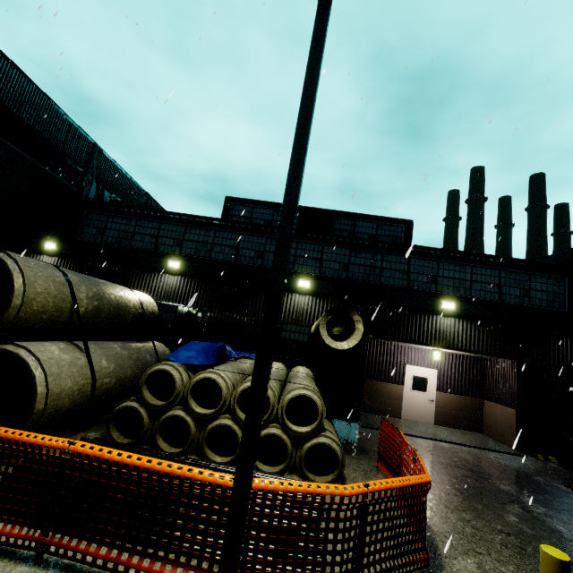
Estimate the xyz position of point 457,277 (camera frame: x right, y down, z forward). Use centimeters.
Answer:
(753, -41, 1259)

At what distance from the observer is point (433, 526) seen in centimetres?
518

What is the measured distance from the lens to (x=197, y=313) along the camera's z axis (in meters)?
12.8

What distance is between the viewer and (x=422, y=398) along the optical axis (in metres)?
13.5

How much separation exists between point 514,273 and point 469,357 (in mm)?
4315

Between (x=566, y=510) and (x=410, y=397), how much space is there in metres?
6.83

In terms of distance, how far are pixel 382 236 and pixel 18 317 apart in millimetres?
15420

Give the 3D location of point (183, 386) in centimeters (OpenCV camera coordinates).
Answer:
(-236, 230, 661)

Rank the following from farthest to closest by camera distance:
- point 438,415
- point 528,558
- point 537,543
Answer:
point 438,415 → point 537,543 → point 528,558

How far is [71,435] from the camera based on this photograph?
641cm

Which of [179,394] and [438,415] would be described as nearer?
[179,394]

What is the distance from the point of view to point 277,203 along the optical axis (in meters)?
16.7

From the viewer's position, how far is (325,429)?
670 centimetres

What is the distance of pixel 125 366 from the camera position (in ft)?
25.4

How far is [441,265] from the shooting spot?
12711mm

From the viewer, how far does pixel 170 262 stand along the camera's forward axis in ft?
42.5

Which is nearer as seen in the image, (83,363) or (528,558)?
(528,558)

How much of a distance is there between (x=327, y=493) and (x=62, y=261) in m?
15.3

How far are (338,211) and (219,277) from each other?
26.1 feet

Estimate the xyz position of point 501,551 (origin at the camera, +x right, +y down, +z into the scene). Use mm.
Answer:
(3605, 4430, 4797)

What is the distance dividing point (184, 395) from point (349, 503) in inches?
175

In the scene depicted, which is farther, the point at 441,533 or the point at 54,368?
the point at 54,368

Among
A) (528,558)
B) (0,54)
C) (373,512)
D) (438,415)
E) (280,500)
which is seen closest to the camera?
(280,500)
